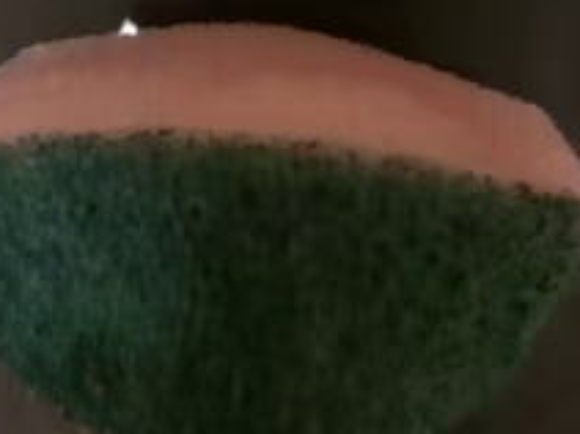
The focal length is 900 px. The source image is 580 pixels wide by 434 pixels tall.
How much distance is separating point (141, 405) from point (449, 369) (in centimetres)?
2.6

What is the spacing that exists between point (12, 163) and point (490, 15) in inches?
2.96

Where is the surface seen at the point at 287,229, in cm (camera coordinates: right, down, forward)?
(0.0, 0.1, 7.0)

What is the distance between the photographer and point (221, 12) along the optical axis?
123 mm

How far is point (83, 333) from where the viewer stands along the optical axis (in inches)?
2.91

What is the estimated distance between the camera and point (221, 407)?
0.073 m

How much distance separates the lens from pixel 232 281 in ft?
0.232

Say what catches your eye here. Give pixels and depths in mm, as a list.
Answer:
- green-and-tan sponge (243,259): 70 mm

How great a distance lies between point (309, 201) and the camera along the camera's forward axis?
0.070 metres

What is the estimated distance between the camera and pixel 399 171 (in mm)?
72

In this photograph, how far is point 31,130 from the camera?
73mm

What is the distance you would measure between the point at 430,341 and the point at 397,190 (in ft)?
0.044

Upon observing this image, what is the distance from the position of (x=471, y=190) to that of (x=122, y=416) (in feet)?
0.113

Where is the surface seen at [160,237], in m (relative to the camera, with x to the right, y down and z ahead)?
(-0.010, 0.002, 0.070)

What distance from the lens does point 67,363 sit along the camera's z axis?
7.5 centimetres
